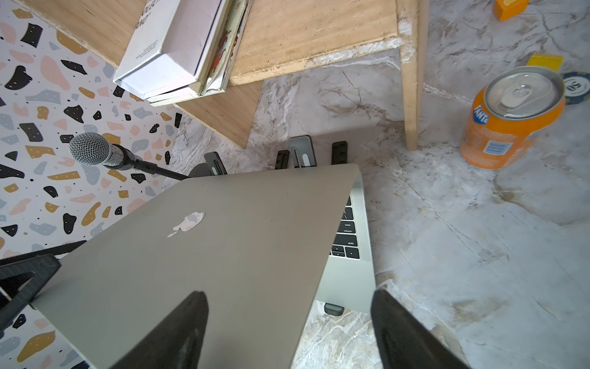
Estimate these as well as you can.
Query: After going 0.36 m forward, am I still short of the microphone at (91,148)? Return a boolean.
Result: false
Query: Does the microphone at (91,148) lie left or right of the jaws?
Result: left
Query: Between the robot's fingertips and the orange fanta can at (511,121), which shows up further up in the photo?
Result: the orange fanta can at (511,121)
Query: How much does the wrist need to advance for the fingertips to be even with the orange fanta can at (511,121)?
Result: 14.2 cm
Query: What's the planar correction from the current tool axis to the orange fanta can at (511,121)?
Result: 21.0 cm right, 4.9 cm up
